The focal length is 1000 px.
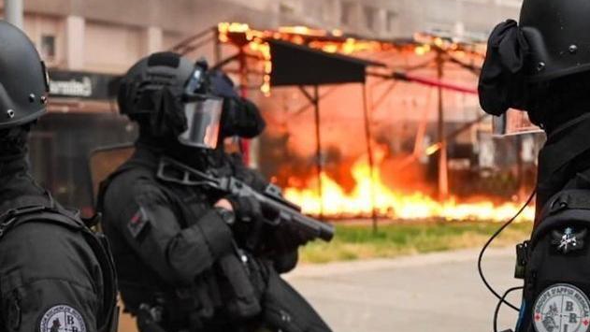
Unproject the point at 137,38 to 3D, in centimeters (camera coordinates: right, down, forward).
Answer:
(-369, -299, 2331)

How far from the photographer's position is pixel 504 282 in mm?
9840

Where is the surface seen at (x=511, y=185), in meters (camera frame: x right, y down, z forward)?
(3.34, 0.30, 15.65)

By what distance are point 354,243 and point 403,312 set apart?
3.98 metres

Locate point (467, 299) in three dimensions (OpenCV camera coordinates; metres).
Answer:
(1.47, 1.15, 8.70)

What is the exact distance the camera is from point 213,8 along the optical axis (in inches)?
956

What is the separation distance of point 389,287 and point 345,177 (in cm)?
737

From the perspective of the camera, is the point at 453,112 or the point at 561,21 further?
the point at 453,112

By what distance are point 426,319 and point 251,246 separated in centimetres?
442

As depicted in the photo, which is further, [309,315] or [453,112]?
[453,112]

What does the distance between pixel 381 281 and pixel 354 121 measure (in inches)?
313

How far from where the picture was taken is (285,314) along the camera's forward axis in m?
3.43

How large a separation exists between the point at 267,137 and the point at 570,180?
49.4 ft

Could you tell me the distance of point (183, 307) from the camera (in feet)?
11.1

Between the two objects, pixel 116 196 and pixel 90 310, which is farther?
pixel 116 196

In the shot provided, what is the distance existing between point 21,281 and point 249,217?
1.73 meters

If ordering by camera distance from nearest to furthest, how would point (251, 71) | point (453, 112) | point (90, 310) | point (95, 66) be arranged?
point (90, 310)
point (251, 71)
point (453, 112)
point (95, 66)

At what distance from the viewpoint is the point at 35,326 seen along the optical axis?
5.82 ft

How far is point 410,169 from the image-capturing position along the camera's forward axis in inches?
662

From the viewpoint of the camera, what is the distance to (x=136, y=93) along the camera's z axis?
361cm

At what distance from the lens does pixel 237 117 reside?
413 centimetres

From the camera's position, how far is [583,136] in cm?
183

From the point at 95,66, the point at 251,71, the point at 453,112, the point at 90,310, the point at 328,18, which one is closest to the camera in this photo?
the point at 90,310
